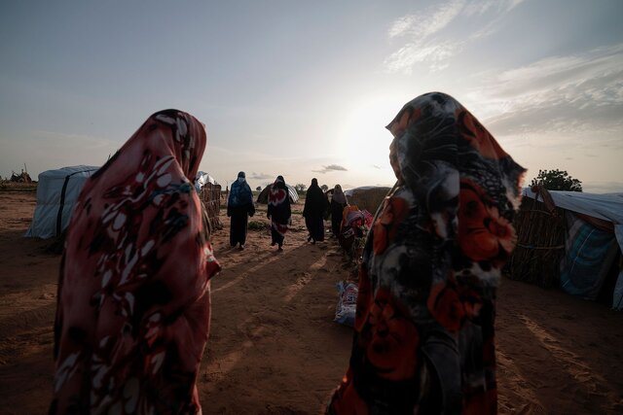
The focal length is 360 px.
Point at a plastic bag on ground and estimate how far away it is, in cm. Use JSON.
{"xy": [347, 302], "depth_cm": 400.4}
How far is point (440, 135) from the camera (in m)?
1.921
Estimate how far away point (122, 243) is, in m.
1.814
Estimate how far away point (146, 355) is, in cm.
179.0
